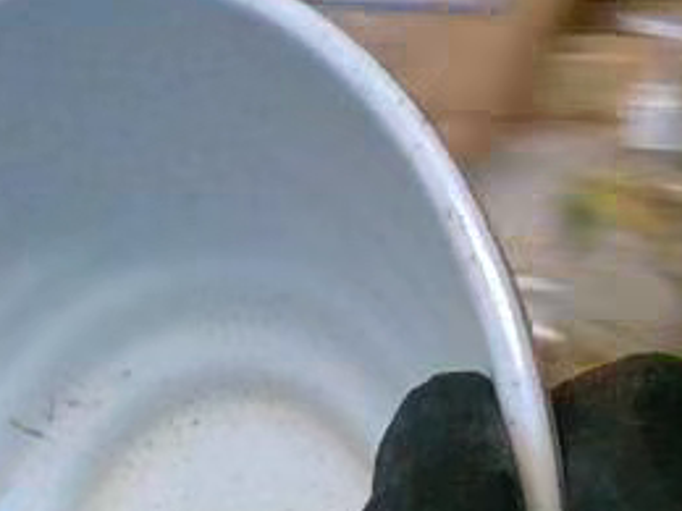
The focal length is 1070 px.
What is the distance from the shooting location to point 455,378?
8.3 cm

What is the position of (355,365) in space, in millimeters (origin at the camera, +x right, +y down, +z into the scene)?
(2, 14, 137)

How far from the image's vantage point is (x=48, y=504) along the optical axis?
0.171 meters

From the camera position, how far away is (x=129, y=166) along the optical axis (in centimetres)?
14.9

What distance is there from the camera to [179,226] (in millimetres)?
152

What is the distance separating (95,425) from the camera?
0.555ft

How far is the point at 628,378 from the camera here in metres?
0.078

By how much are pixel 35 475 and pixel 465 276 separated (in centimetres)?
11.5

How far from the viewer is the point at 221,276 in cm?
15.2

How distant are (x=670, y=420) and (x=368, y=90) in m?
0.037

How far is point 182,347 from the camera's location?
6.33 inches

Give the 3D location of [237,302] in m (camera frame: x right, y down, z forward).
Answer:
(-0.014, 0.007, 0.152)

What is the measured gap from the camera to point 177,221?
0.498 ft

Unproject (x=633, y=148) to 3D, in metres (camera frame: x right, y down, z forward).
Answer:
(0.128, -0.047, 0.452)
